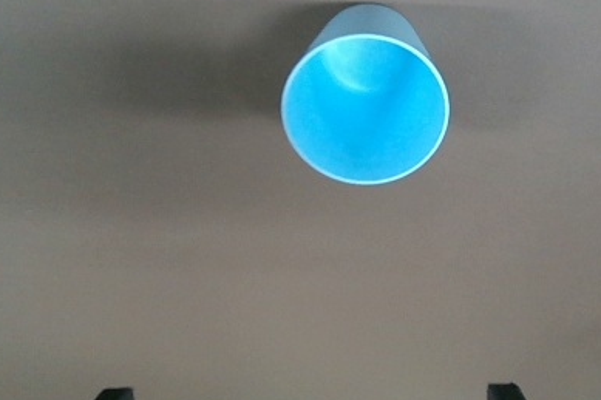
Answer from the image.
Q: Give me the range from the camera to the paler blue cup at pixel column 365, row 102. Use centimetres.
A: about 35.8 centimetres
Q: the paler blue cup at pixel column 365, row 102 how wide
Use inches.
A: about 3.1 inches
